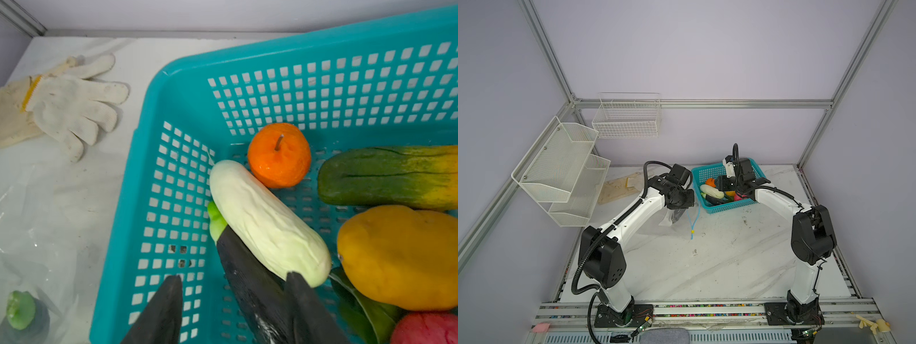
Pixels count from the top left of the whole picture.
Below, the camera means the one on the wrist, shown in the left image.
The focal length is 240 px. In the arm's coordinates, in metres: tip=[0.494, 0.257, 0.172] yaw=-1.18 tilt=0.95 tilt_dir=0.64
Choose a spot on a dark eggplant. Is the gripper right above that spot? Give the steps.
Dark eggplant: at (248, 271)
Spot straight below the gripper: (274, 277)
Gap right in the image ≈ -0.020 m
Gap up in the image ≈ 0.004 m
Image right, in the arm's axes = (cos(yaw), sin(yaw)) = (cos(-1.18), sin(-1.18)) = (0.381, -0.925)
Image up, in the arm's axes = (-sin(yaw), cos(yaw)) = (0.925, 0.381)
Move = gap right × image right + gap up × image up = -0.020 × (0.381, -0.925) + 0.004 × (0.925, 0.381) = (-0.004, 0.020) m
New position = tip + move = (0.494, 0.257) + (-0.004, 0.020) = (0.490, 0.277) m
Length of the move = √((-0.004)² + 0.020²) = 0.02040 m
Lined up (within 0.02 m)? 0.02040 ≥ 0.02, so no
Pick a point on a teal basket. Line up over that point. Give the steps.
Teal basket: at (371, 91)
Spot straight below the gripper: (274, 277)
Gap right in the image ≈ 0.096 m
Gap up in the image ≈ 0.129 m
Image right, in the arm's axes = (cos(yaw), sin(yaw)) = (cos(-1.18), sin(-1.18)) = (0.381, -0.925)
Image up, in the arm's axes = (-sin(yaw), cos(yaw)) = (0.925, 0.381)
Move = gap right × image right + gap up × image up = 0.096 × (0.381, -0.925) + 0.129 × (0.925, 0.381) = (0.156, -0.040) m
New position = tip + move = (0.494, 0.257) + (0.156, -0.040) = (0.650, 0.217) m
Length of the move = √(0.156² + (-0.040)²) = 0.161 m
Lined up to begin with (within 0.02 m)? 0.161 ≥ 0.02, so no
